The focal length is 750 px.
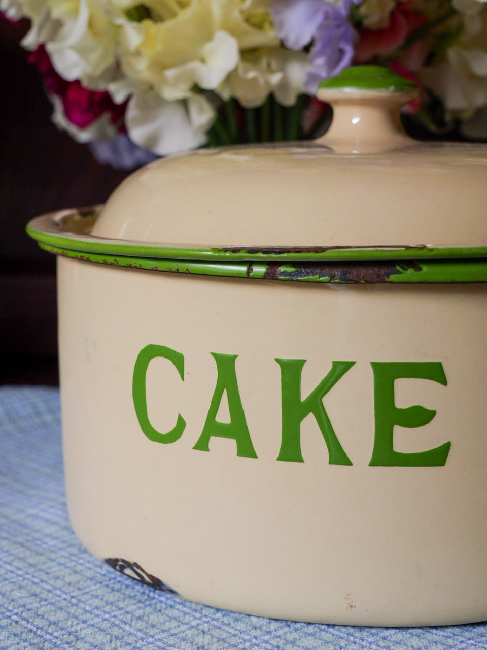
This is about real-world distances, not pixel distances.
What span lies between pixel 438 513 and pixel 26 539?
272mm

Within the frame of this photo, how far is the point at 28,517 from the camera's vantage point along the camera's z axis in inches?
20.1

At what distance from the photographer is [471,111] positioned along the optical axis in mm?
633

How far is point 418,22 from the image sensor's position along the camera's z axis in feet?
1.87

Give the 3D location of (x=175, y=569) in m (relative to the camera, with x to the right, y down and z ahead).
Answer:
(-0.04, 0.13, 0.38)

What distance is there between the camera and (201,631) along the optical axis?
371 millimetres

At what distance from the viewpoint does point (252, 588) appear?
37 centimetres

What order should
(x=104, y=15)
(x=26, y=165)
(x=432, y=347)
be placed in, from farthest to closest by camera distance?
(x=26, y=165)
(x=104, y=15)
(x=432, y=347)

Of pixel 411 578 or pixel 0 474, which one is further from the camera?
pixel 0 474

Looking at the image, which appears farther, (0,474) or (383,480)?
(0,474)

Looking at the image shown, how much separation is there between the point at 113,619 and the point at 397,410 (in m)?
0.18

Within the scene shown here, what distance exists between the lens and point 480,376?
1.09 feet

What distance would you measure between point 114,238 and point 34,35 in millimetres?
275

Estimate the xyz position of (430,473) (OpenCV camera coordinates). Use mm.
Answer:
(85, 67, 337)

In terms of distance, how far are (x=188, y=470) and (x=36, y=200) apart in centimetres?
60

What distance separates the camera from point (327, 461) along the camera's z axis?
34 centimetres

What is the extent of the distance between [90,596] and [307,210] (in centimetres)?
24

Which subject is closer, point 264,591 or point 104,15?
point 264,591

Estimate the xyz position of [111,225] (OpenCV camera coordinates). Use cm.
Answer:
(-7, -5, 40)

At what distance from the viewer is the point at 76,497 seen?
0.45m

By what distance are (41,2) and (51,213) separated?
0.56 feet

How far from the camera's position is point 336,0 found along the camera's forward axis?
51 cm

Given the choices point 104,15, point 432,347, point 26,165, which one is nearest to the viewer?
point 432,347
